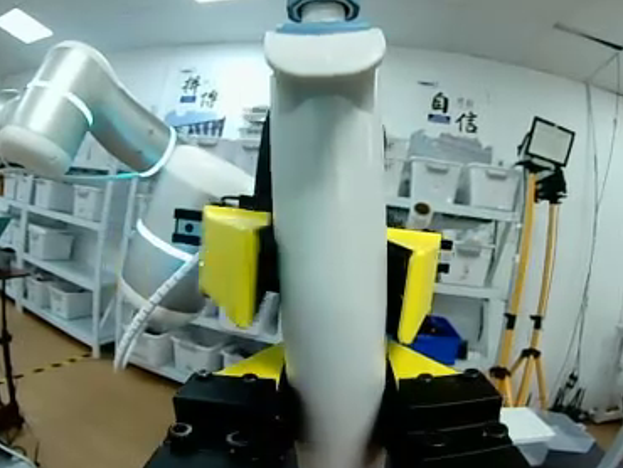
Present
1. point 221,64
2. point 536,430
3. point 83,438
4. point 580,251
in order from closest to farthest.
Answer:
1. point 536,430
2. point 83,438
3. point 580,251
4. point 221,64

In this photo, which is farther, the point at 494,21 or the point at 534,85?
the point at 534,85

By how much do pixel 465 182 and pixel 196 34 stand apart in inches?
96.07

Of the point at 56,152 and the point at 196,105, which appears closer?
the point at 56,152

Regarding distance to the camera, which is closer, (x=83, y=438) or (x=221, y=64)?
(x=83, y=438)

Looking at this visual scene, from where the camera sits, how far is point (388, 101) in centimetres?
235.7

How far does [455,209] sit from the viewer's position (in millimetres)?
1734

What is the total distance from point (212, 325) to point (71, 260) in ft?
6.001

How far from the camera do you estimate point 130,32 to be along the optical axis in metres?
2.544

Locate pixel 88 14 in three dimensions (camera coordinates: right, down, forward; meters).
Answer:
(-1.981, -1.830, 2.174)

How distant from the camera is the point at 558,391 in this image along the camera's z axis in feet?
6.484

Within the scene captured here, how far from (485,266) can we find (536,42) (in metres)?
1.639

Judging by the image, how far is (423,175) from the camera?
71.89 inches

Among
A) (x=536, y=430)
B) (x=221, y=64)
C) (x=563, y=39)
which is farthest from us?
(x=221, y=64)

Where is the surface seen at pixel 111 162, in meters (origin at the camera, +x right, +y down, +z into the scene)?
(-1.404, -0.476, 2.172)

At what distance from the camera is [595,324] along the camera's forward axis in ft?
6.437

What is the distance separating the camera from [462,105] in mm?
2252

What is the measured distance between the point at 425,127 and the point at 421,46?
66.0 cm

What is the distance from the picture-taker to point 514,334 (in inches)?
81.04

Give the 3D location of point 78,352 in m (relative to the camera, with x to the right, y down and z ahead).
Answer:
(-1.717, 0.881, 2.090)

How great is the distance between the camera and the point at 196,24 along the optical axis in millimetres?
2417

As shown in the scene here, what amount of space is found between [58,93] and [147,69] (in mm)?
3027

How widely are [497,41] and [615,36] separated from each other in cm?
89.2
